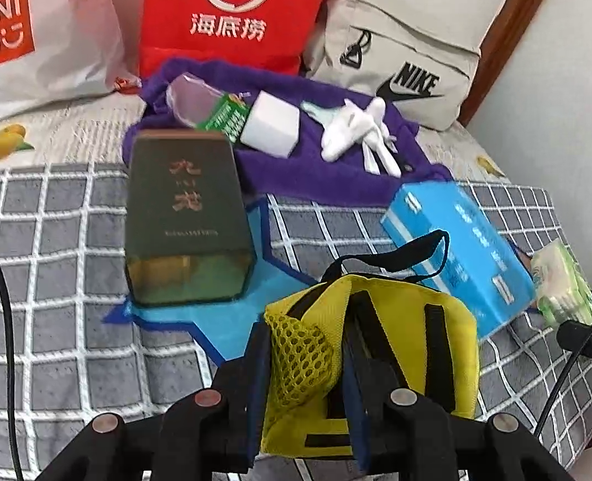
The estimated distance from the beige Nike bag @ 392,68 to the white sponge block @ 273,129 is 26.6 centimetres.
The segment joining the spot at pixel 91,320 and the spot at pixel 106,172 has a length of 13.6 centimetres.
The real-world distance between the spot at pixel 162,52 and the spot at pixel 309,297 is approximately 40.9 centimetres.
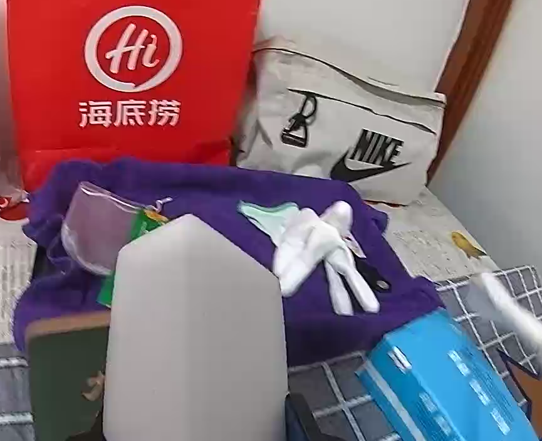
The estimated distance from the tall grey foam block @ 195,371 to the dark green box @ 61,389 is 12.0 centimetres.
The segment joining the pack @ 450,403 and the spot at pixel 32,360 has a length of 26.5 centimetres.
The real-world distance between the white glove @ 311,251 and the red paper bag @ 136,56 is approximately 23.0 centimetres.
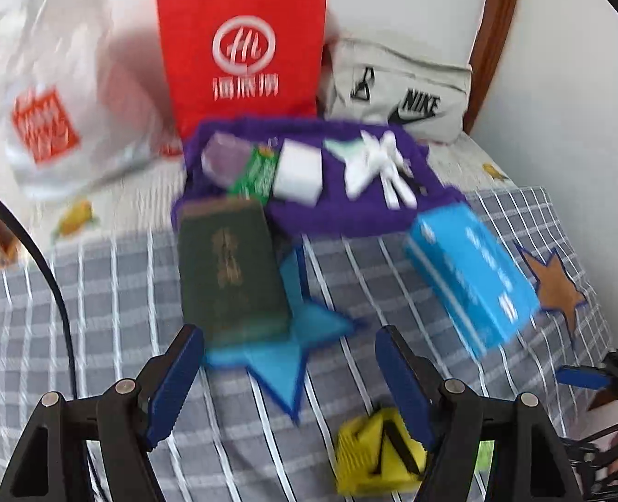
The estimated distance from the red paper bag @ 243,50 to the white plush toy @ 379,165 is 24.0 centimetres.
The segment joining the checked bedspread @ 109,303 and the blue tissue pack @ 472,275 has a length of 35.4 centimetres.
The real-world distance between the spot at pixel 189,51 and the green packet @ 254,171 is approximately 20.0 centimetres.
